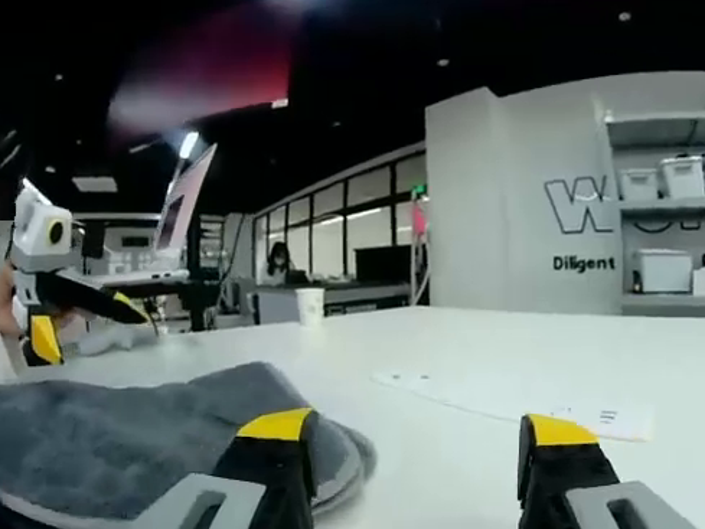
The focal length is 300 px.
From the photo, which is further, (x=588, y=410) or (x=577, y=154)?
(x=577, y=154)

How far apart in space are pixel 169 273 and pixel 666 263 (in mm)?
2288

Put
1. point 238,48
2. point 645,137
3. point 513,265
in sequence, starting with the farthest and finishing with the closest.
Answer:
point 513,265
point 645,137
point 238,48

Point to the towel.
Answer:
[118,430]

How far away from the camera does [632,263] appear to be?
147.9 centimetres

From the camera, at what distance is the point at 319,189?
5.337 m

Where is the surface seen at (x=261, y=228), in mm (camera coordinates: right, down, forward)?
(-1947, -764, 6293)

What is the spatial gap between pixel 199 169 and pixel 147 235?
257.91 inches

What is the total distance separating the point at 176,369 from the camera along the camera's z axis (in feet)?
1.180

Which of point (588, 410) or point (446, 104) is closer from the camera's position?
point (588, 410)

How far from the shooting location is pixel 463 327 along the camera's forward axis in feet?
2.045

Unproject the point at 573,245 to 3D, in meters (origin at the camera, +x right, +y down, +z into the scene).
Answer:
(1.711, -0.168, 1.946)

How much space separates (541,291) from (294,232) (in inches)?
186.46

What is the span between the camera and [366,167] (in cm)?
432.4

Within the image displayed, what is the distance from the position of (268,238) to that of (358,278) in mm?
2841

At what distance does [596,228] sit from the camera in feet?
5.876

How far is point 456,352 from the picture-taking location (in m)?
0.429

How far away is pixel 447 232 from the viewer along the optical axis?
270.2cm
